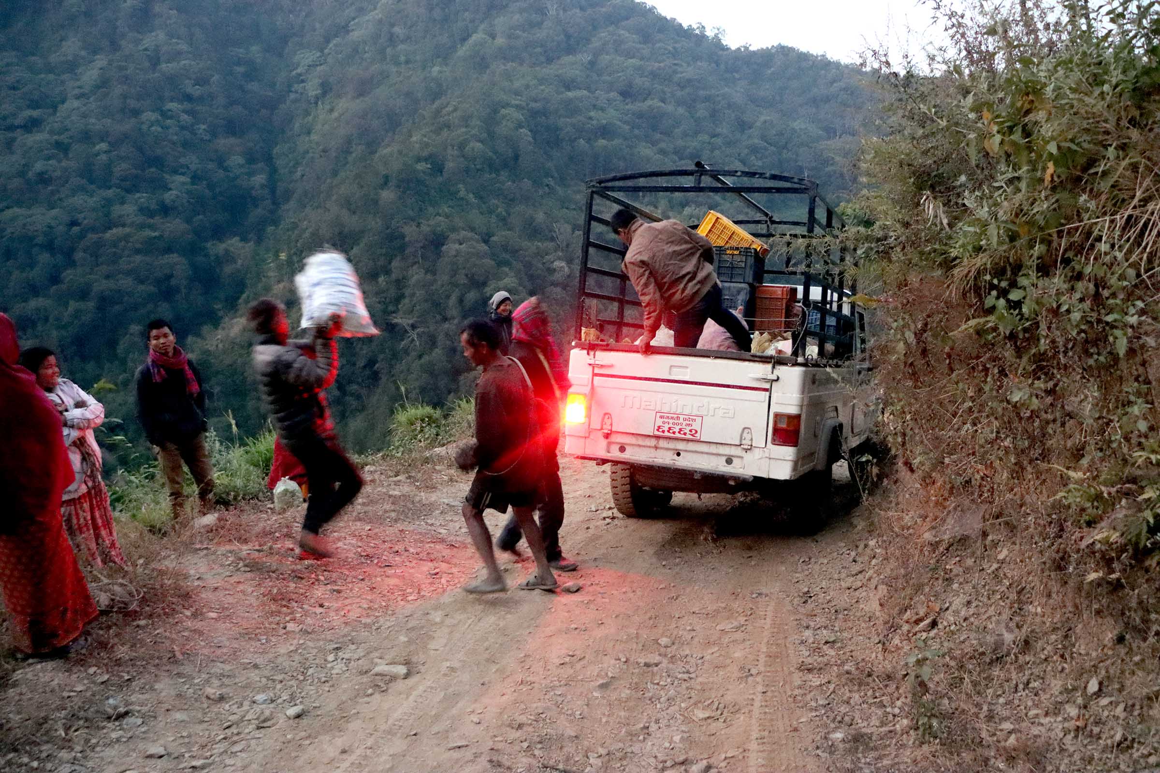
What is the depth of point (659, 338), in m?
6.879
